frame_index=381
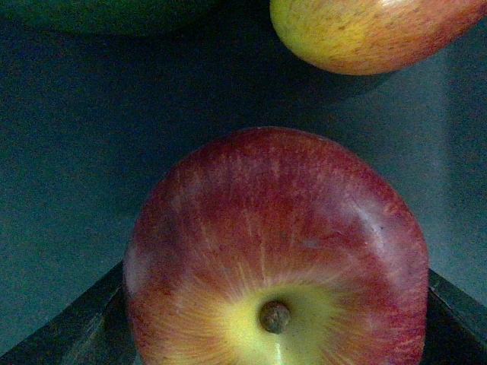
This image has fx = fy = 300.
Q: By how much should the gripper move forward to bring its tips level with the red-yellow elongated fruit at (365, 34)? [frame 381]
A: 0.017 m.
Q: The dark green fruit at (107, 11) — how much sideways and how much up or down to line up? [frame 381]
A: Left 0.049 m and up 0.070 m.
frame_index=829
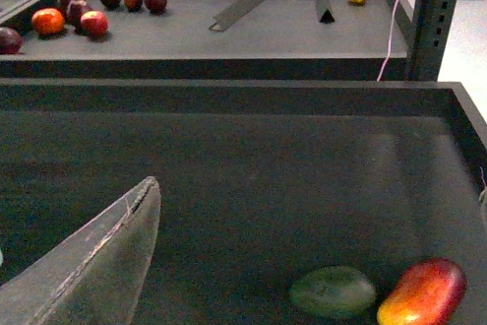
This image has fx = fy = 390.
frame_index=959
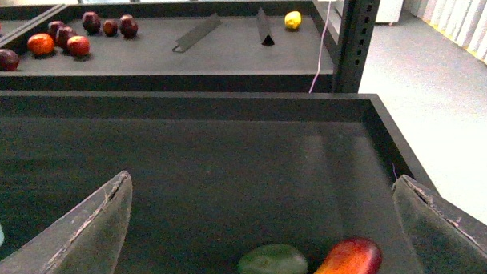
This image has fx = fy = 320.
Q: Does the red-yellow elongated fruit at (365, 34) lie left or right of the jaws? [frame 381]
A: Right.
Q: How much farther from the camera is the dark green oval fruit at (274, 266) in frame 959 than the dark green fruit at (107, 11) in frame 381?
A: 0.350 m.
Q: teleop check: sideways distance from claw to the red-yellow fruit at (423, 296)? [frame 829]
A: Right 0.140 m.
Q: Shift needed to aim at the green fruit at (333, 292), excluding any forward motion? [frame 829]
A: Right 0.042 m and down 0.333 m.
